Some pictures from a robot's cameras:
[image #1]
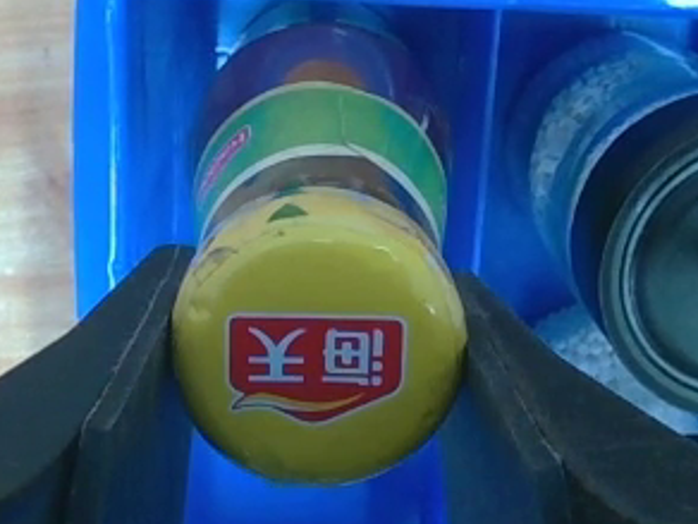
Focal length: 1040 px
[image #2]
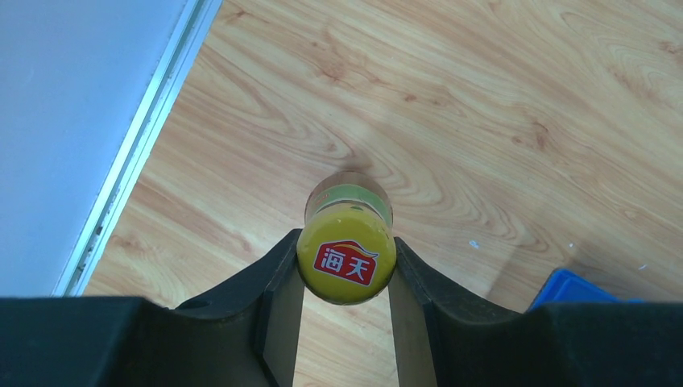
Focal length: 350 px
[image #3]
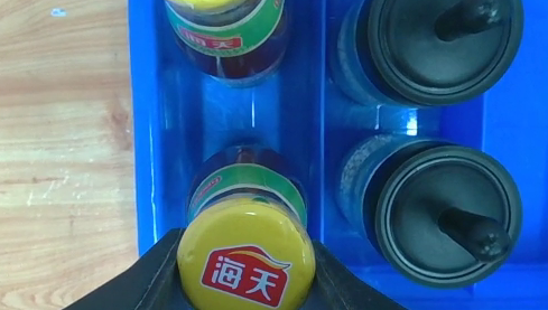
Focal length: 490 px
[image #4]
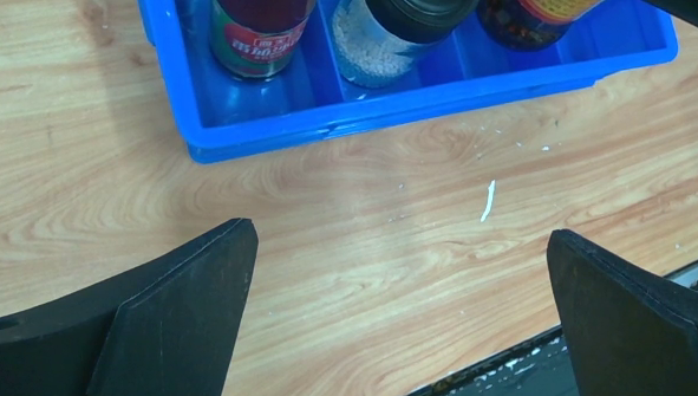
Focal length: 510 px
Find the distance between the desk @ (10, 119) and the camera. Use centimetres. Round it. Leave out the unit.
30
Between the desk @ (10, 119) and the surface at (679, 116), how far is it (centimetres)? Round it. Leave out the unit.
53
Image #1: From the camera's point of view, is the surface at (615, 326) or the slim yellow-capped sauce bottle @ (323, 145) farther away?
surface at (615, 326)
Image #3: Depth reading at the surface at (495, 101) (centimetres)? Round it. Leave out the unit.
31
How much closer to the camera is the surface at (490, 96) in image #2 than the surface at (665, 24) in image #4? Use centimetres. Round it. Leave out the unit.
5
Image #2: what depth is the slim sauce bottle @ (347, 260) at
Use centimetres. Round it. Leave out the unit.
11
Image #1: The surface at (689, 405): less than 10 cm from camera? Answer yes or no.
no
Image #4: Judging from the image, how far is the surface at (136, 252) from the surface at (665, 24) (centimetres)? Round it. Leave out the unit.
39
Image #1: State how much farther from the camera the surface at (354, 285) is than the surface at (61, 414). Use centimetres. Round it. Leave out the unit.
2
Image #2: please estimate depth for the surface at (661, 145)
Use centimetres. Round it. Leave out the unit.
29
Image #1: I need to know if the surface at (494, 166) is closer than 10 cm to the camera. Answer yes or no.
no
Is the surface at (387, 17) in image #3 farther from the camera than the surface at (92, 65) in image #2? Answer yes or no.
no
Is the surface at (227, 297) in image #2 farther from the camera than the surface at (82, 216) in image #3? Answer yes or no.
no
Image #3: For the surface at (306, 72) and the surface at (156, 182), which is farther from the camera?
surface at (306, 72)
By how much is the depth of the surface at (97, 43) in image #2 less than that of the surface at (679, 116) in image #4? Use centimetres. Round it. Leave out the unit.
19
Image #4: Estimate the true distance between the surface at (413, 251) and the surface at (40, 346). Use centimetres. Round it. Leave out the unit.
31
